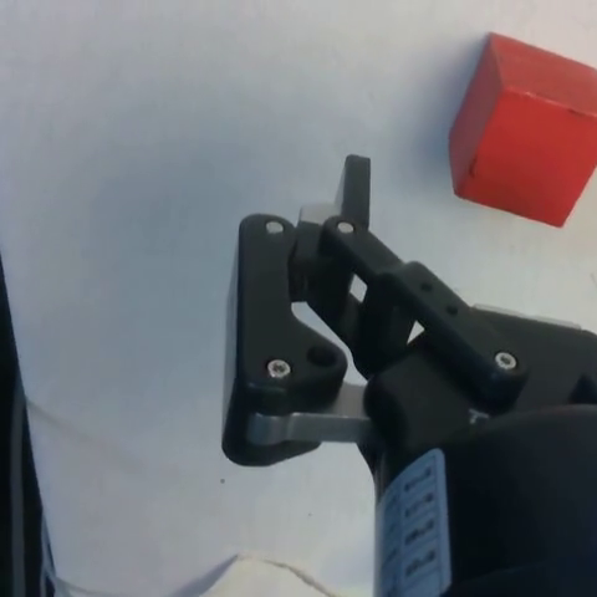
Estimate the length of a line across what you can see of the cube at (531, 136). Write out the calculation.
True span ≈ 6.8 cm
Endpoints: (502, 209), (563, 57)
Span in the image = sqrt((563 - 502)^2 + (209 - 57)^2) = 164 px
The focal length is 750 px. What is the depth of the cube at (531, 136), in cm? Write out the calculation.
Depth = focal length * true span / span in the image = 750 * 6.8 / 164 = 31.1 cm
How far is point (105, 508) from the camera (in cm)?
53.2
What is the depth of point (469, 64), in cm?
32.3
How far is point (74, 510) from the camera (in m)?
0.534
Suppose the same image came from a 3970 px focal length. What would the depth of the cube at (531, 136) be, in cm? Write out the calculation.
Depth = focal length * true span / span in the image = 3970 * 6.8 / 164 = 164.6 cm
